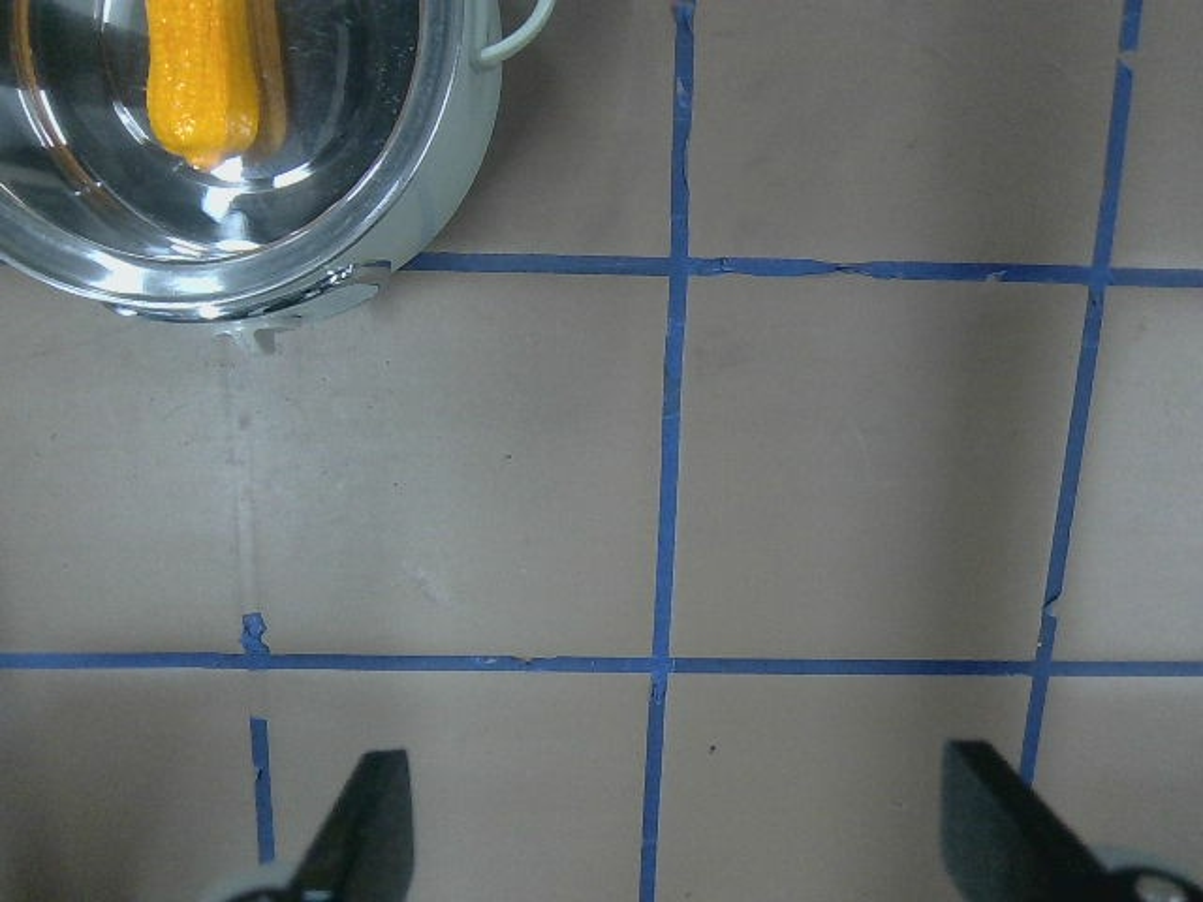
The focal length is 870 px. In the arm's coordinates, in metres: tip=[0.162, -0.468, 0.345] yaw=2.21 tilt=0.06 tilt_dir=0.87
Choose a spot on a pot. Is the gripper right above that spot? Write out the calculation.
Pot: at (78, 66)
Spot straight below the gripper: (619, 459)
Gap right in the image ≈ -0.253 m
Gap up in the image ≈ 0.202 m
Image right, in the arm's axes = (cos(yaw), sin(yaw)) = (cos(2.21), sin(2.21)) = (-0.597, 0.803)
Image up, in the arm's axes = (-sin(yaw), cos(yaw)) = (-0.803, -0.597)
Move = gap right · image right + gap up · image up = -0.253 · (-0.597, 0.803) + 0.202 · (-0.803, -0.597) = (-0.011, -0.324) m
Goal = tip + move = (0.162, -0.468) + (-0.011, -0.324) = (0.151, -0.792) m
Length of the move = √((-0.011)² + (-0.324)²) = 0.324 m
Lined up (within 0.02 m)? 0.324 ≥ 0.02, so no
